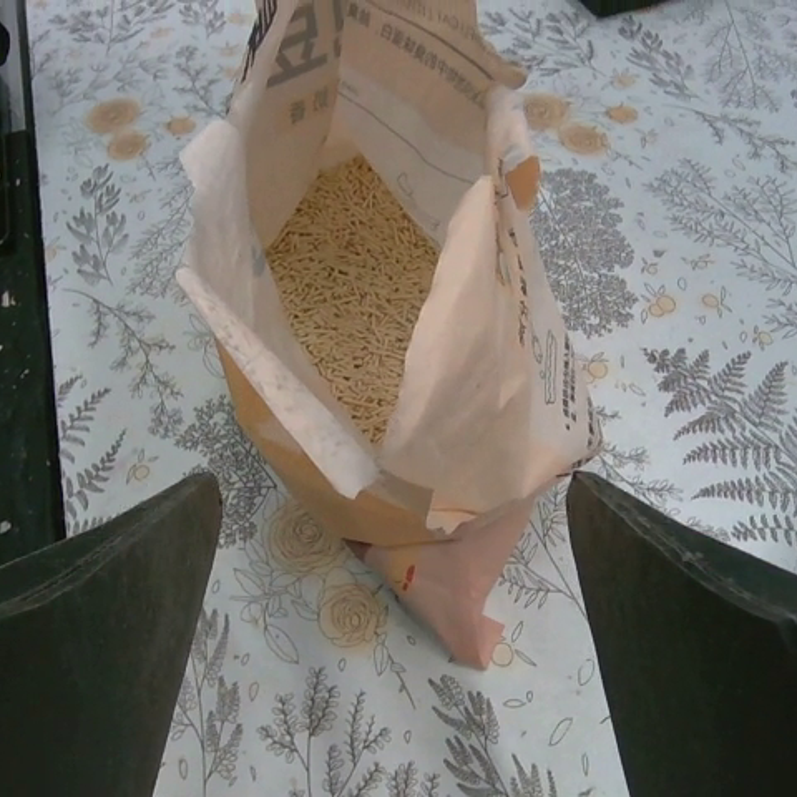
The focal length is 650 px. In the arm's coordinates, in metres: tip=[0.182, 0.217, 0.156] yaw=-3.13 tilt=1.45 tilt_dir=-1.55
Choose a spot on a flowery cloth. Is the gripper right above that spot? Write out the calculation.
Flowery cloth: pixel (733, 216)
Where the gripper would land: (412, 641)
Error right in the image ~ 0.192 m
Error up in the image ~ 0.239 m
Image right, in the arm's axes = (cos(yaw), sin(yaw)) = (cos(-3.13), sin(-3.13)) = (-1.000, -0.012)
Image up, in the arm's axes = (-sin(yaw), cos(yaw)) = (0.012, -1.000)
Move = error right * image right + error up * image up = 0.192 * (-1.000, -0.012) + 0.239 * (0.012, -1.000) = (-0.189, -0.241) m
New position = tip + move = (0.182, 0.217) + (-0.189, -0.241) = (-0.007, -0.024) m
Length of the move = sqrt((-0.189)**2 + (-0.241)**2) = 0.306 m
Lined up (within 0.02 m)? 0.306 >= 0.02, so no
